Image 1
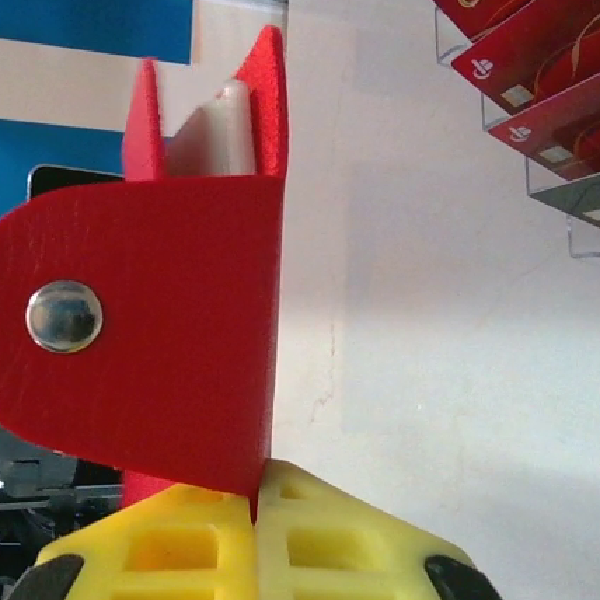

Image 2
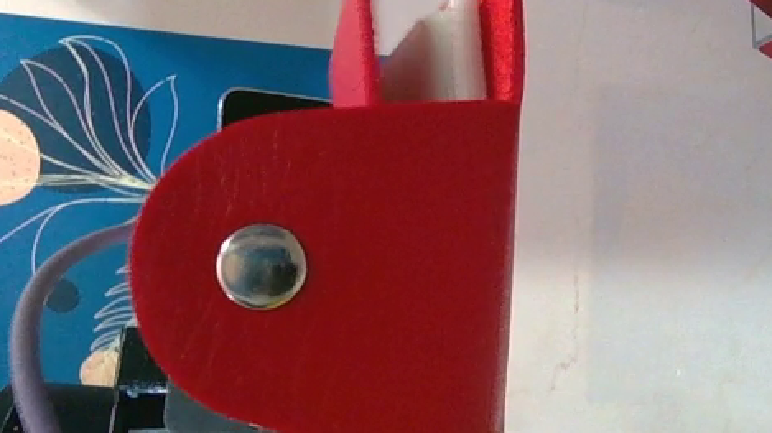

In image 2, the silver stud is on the left.
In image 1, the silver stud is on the left.
